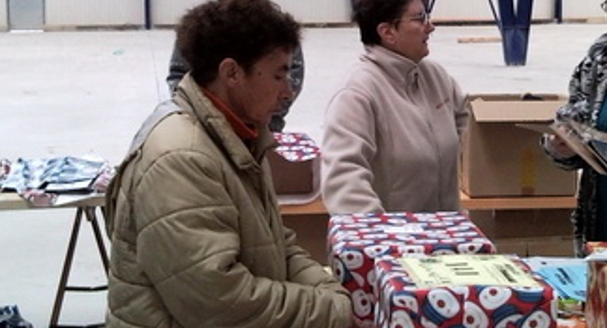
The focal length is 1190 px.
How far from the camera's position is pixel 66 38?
19.3 metres

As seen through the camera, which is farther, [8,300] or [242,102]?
[8,300]

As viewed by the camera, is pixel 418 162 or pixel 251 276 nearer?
pixel 251 276

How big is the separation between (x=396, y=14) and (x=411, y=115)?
0.27 m

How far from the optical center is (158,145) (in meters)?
1.78

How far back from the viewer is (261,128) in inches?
75.7

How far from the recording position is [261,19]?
186cm

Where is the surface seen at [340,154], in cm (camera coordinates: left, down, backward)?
(-9, -2, -279)

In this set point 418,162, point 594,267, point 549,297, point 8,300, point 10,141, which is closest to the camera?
point 549,297

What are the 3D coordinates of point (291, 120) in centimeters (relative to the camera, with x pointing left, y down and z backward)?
(11, -39, -1083)

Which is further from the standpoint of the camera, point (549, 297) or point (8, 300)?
point (8, 300)

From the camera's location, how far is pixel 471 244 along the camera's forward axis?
2116mm

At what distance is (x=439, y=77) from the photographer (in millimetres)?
3102

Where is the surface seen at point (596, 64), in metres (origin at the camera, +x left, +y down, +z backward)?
(-0.71, -0.24, -2.86)

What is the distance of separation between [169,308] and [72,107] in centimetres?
1013

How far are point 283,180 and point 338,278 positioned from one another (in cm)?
269

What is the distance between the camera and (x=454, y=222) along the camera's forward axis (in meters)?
2.31

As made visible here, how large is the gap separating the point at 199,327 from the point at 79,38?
59.1 feet

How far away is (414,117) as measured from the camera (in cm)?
296

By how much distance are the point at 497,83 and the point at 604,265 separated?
11503mm

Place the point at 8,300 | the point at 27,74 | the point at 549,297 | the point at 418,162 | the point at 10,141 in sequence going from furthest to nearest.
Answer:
1. the point at 27,74
2. the point at 10,141
3. the point at 8,300
4. the point at 418,162
5. the point at 549,297

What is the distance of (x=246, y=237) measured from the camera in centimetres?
184

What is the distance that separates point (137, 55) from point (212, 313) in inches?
594
